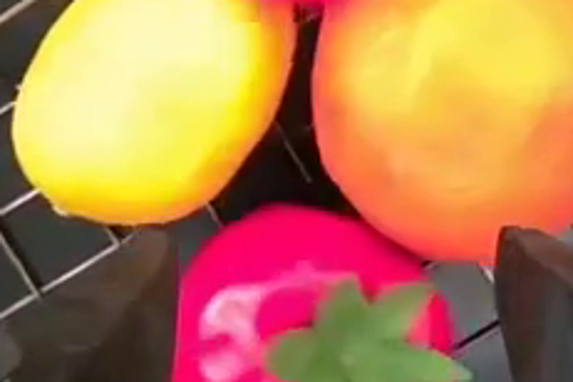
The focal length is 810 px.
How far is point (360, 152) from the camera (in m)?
0.17
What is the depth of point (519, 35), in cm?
15.6
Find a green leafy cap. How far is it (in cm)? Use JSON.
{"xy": [311, 368], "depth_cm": 16.5}
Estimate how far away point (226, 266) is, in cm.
17.7
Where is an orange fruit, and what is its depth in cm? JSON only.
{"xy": [472, 88], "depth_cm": 15.6}
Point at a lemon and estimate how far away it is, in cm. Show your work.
Position in the image: (150, 78)
Endpoints: (68, 6), (237, 169)
Apparent span = sqrt((237 - 68)**2 + (169 - 6)**2) = 235 px
Physical span ~ 5.3 cm
Distance from the camera = focal length * physical span / apparent span = 810 * 5.3 / 235 = 18.3 cm
